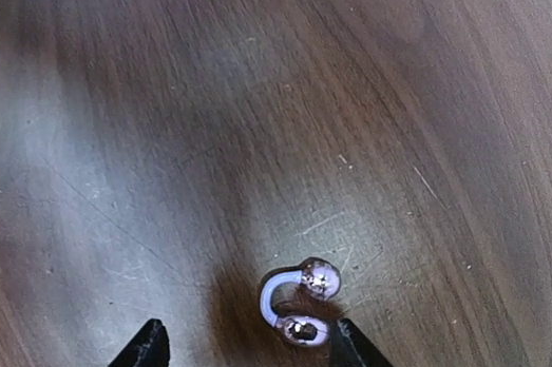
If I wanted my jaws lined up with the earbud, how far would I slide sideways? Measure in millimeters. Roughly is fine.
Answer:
Approximately 24 mm right.
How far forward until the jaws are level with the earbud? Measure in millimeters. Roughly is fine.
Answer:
30 mm.
